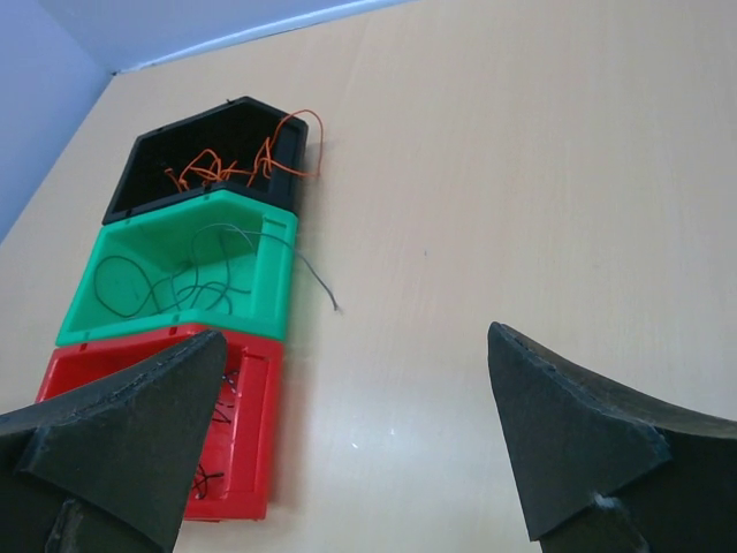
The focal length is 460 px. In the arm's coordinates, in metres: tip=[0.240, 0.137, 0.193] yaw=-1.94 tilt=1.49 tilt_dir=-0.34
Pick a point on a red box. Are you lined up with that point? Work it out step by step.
Red box: at (236, 452)
Going straight down, the gripper lands at: (468, 456)
Error right in the picture ≈ -0.140 m
Error up in the picture ≈ 0.007 m
Picture right, in the arm's axes = (cos(yaw), sin(yaw)) = (cos(-1.94), sin(-1.94)) = (-0.361, -0.933)
Picture up, in the arm's axes = (-sin(yaw), cos(yaw)) = (0.933, -0.361)
Move = error right * picture right + error up * picture up = -0.140 * (-0.361, -0.933) + 0.007 * (0.933, -0.361) = (0.057, 0.128) m
Goal = tip + move = (0.240, 0.137) + (0.057, 0.128) = (0.297, 0.265) m
Length of the move = sqrt(0.057^2 + 0.128^2) = 0.140 m
Lined up (within 0.02 m)? 0.140 >= 0.02, so no
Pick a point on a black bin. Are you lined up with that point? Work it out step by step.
Black bin: at (234, 129)
Going straight down, the gripper lands at: (468, 456)
Error right in the picture ≈ -0.180 m
Error up in the picture ≈ 0.318 m
Picture right, in the arm's axes = (cos(yaw), sin(yaw)) = (cos(-1.94), sin(-1.94)) = (-0.361, -0.933)
Picture up, in the arm's axes = (-sin(yaw), cos(yaw)) = (0.933, -0.361)
Move = error right * picture right + error up * picture up = -0.180 * (-0.361, -0.933) + 0.318 * (0.933, -0.361) = (0.362, 0.053) m
Goal = tip + move = (0.240, 0.137) + (0.362, 0.053) = (0.602, 0.190) m
Length of the move = sqrt(0.362^2 + 0.053^2) = 0.366 m
Lined up (within 0.02 m)? 0.366 >= 0.02, so no
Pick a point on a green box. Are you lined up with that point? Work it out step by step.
Green box: at (162, 270)
Going straight down, the gripper lands at: (468, 456)
Error right in the picture ≈ -0.274 m
Error up in the picture ≈ 0.198 m
Picture right, in the arm's axes = (cos(yaw), sin(yaw)) = (cos(-1.94), sin(-1.94)) = (-0.361, -0.933)
Picture up, in the arm's axes = (-sin(yaw), cos(yaw)) = (0.933, -0.361)
Move = error right * picture right + error up * picture up = -0.274 * (-0.361, -0.933) + 0.198 * (0.933, -0.361) = (0.284, 0.184) m
Goal = tip + move = (0.240, 0.137) + (0.284, 0.184) = (0.524, 0.321) m
Length of the move = sqrt(0.284^2 + 0.184^2) = 0.338 m
Lined up (within 0.02 m)? 0.338 >= 0.02, so no
